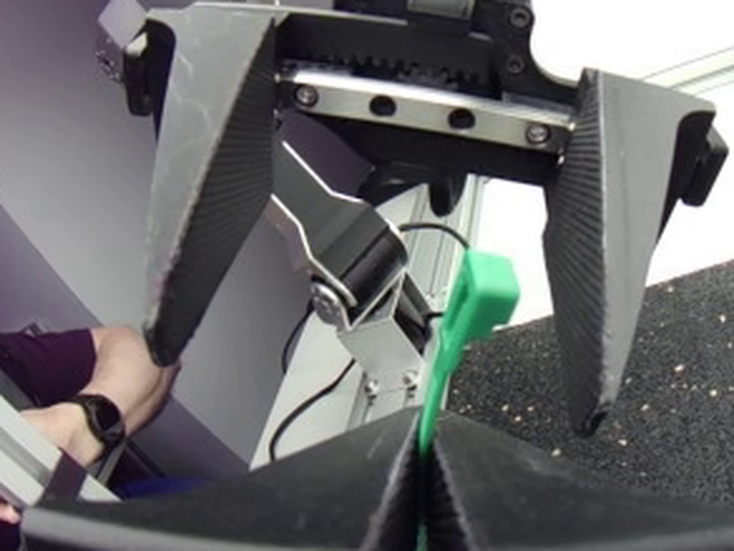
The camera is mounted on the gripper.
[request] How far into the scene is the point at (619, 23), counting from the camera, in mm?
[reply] 640 mm
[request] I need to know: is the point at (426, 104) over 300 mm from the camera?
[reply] no
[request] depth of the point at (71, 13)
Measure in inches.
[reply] 58.4 in
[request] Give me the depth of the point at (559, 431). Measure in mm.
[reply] 379 mm
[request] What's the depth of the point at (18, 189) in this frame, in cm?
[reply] 125.5 cm
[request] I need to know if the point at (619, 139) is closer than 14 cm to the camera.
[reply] yes
